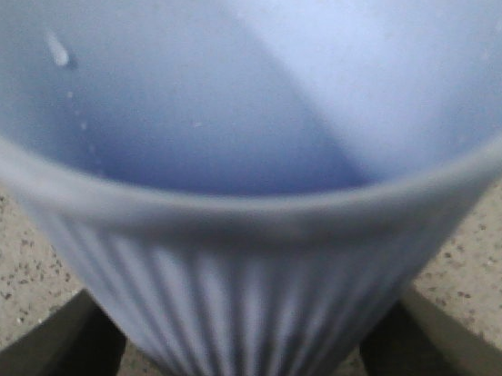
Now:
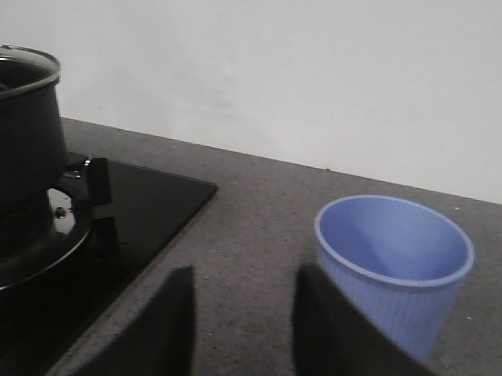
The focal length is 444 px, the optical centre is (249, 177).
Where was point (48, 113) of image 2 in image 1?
out of view
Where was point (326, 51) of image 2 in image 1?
out of view
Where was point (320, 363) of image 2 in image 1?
on the gripper
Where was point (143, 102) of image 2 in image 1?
out of view
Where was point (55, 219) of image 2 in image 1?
out of view
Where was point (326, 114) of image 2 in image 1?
out of view
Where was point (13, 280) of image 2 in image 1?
out of view
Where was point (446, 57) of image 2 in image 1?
out of view
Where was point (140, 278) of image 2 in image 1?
out of view
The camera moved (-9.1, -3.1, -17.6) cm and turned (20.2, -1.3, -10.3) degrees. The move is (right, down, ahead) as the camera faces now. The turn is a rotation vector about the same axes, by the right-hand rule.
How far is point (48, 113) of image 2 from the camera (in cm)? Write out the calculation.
Same point in image 1: out of view, so can't triangulate
Estimated depth ≈ 33.4 cm
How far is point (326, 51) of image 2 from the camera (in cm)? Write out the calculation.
Same point in image 1: out of view, so can't triangulate
Estimated depth ≈ 48.2 cm
